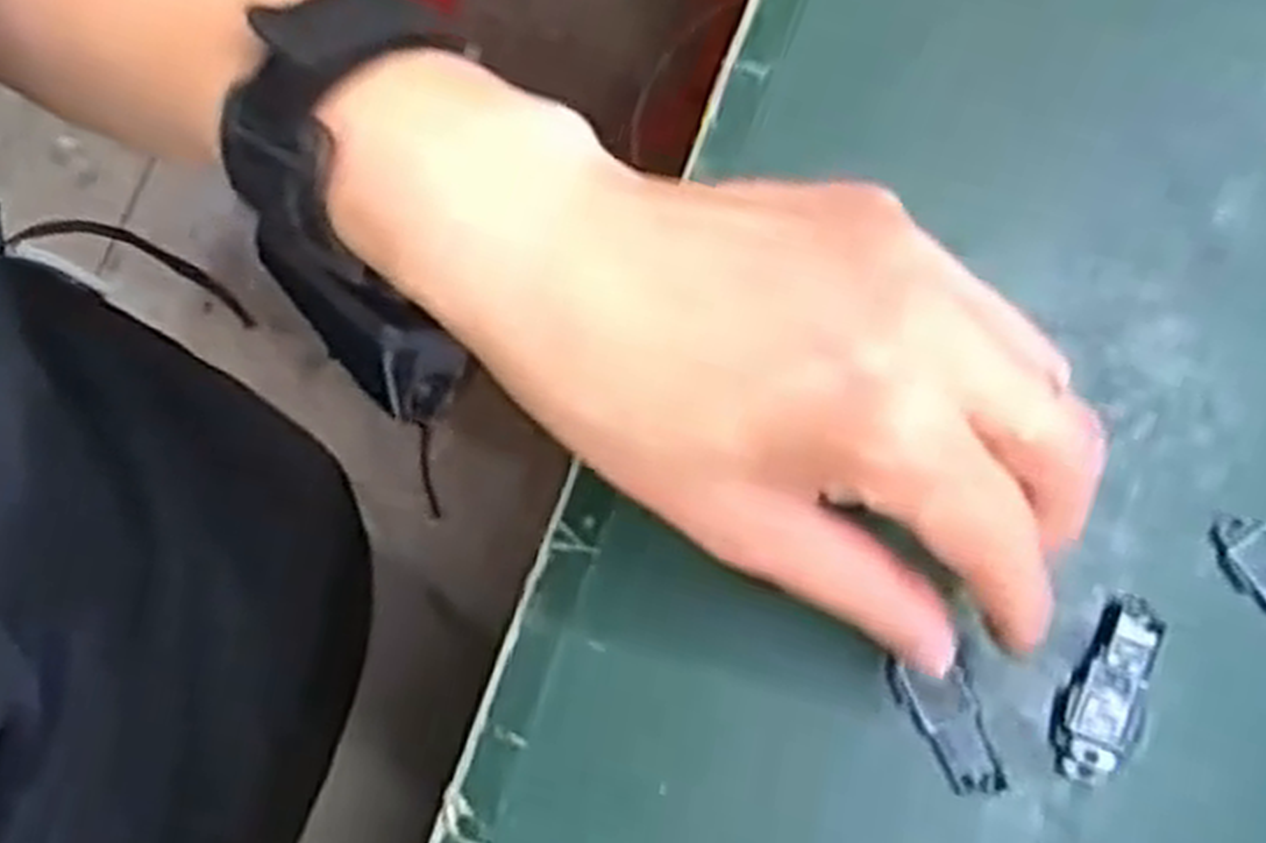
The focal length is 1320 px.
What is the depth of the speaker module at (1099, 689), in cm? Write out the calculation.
Opposite edges: (1138, 599), (1077, 782)
Actual size ≈ 4.5 cm
Apparent size = sqrt((1138 - 1077)^2 + (782 - 599)^2) = 193 px
Depth = focal length * actual size / apparent size = 1320 * 4.5 / 193 = 30.8 cm
